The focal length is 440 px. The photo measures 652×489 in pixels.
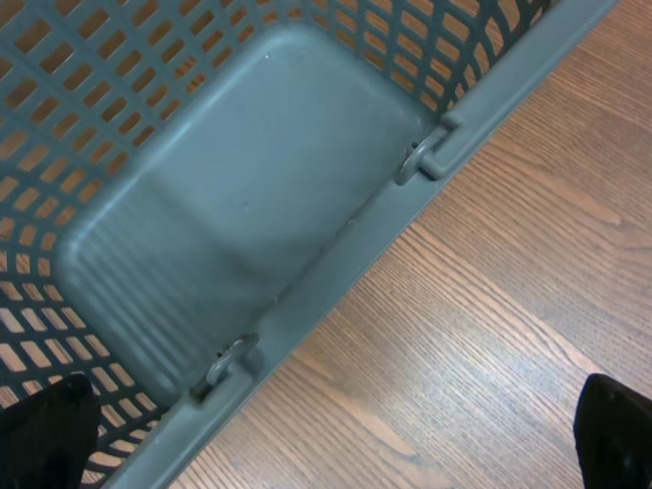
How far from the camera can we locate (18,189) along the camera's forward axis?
1.176ft

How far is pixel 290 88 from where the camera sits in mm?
449

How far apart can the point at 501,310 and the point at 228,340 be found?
0.252 meters

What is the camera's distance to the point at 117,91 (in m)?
0.370

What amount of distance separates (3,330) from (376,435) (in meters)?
0.314

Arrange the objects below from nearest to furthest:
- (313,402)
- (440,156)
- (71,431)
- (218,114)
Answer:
(71,431) < (440,156) < (313,402) < (218,114)

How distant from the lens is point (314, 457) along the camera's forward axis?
15.54 inches

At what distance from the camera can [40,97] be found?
0.322 meters

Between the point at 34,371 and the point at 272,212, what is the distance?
233 millimetres

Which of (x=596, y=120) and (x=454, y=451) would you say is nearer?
(x=454, y=451)

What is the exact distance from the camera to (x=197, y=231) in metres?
0.431

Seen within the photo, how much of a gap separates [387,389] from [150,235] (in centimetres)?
27.2

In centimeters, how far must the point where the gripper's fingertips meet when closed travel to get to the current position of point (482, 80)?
11.3

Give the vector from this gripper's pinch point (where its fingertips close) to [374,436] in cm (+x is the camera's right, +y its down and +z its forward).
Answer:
(4.6, 13.7, 29.8)

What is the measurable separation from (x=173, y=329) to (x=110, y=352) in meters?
0.063

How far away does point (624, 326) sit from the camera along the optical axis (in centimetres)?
39.0

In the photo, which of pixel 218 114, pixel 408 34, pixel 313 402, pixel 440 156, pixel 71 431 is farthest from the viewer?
pixel 218 114

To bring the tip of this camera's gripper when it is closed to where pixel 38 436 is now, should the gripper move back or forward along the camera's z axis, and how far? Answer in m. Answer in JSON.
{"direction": "back", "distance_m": 0.024}

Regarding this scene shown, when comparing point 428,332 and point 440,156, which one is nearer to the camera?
point 440,156

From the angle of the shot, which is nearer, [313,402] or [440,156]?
[440,156]

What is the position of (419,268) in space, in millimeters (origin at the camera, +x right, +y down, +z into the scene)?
(87, 22, 420)

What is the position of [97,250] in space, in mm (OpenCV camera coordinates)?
(-230, 6, 435)

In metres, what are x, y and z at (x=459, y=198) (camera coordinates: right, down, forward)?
(0.129, -0.044, 0.429)

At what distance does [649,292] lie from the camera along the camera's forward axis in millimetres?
394

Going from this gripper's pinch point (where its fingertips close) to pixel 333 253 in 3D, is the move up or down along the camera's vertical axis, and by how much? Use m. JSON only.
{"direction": "up", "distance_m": 0.031}

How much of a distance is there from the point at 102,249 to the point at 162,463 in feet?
1.165

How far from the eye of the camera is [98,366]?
38.0cm
